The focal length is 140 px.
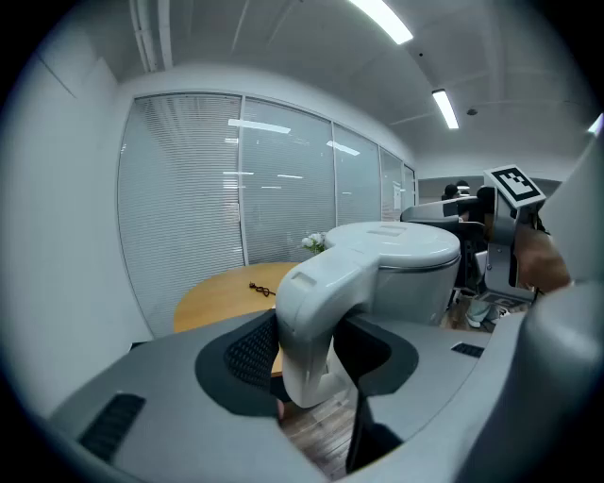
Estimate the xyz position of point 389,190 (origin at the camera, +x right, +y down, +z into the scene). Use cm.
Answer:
(152.2, -88.9, 217.6)

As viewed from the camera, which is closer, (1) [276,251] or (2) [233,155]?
(2) [233,155]

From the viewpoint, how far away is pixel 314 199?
4.697ft

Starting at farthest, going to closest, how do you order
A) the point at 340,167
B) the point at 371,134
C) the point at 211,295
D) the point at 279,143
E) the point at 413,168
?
the point at 413,168
the point at 371,134
the point at 340,167
the point at 279,143
the point at 211,295

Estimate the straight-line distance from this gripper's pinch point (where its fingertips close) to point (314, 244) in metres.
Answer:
0.622

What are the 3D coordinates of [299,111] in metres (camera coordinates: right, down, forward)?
(-0.022, -1.329, 1.164)

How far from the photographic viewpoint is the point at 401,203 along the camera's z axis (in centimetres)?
249.8

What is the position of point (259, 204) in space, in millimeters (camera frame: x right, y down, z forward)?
(-362, -312, 1158)

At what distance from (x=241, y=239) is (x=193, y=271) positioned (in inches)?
18.22

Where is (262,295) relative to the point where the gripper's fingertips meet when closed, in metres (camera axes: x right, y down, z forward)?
(-0.203, 0.221, 0.562)

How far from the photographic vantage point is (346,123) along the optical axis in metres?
1.493

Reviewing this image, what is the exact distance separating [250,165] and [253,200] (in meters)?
0.296

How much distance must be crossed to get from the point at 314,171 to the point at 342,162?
0.444m

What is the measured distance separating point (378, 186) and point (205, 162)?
88.35 inches

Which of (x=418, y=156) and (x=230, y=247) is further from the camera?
(x=418, y=156)

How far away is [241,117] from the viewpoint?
91.8 centimetres

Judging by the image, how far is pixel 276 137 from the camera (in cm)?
111.6

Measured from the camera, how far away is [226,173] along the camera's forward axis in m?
0.975

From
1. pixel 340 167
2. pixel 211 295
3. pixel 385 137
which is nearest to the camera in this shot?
pixel 211 295

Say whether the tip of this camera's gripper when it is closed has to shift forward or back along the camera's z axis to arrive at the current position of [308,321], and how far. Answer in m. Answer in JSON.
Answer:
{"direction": "back", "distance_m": 0.045}

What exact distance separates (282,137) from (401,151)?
8.904 feet

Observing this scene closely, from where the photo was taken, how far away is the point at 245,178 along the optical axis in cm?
106.3

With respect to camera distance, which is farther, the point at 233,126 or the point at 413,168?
the point at 413,168

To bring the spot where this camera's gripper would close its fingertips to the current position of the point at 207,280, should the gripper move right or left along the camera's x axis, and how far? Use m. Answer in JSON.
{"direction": "left", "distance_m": 0.646}

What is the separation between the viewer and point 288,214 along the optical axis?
1.312 m

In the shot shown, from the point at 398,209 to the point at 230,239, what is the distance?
2.893m

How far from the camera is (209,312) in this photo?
0.509m
